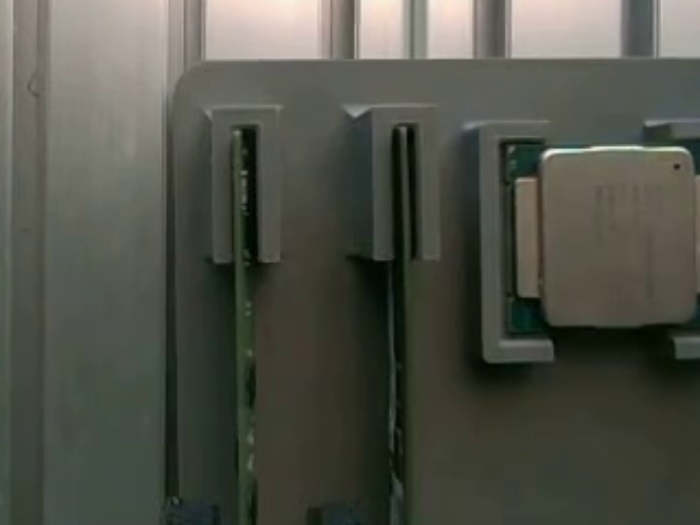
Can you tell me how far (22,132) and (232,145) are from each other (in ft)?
0.201

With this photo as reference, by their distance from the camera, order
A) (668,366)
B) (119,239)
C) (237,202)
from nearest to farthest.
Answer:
(237,202) < (119,239) < (668,366)

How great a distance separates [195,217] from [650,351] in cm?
12.1

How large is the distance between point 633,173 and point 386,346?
72 mm

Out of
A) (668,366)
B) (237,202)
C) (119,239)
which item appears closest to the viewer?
(237,202)

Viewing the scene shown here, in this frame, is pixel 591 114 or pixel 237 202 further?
pixel 591 114

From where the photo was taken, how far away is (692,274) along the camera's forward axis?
0.221 metres

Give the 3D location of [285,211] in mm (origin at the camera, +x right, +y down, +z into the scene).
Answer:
(-17, -13, 216)

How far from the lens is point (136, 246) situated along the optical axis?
0.706ft

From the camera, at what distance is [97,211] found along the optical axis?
8.39 inches

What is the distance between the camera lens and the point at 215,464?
0.219 meters

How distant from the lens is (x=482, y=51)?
23.3 cm

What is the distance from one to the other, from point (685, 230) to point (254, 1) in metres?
0.120

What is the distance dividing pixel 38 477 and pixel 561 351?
5.39 inches

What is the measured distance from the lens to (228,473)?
0.719 feet

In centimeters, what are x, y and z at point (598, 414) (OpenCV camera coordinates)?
(6.2, 3.8, 23.3)

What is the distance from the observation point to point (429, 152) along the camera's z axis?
0.648 ft

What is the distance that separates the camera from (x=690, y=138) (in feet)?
0.728

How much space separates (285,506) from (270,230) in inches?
2.86

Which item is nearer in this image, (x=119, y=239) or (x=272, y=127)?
(x=272, y=127)

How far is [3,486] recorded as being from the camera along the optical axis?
0.212 m

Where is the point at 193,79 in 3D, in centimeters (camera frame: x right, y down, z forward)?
(-3.9, -4.6, 21.2)

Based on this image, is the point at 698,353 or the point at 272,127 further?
the point at 698,353
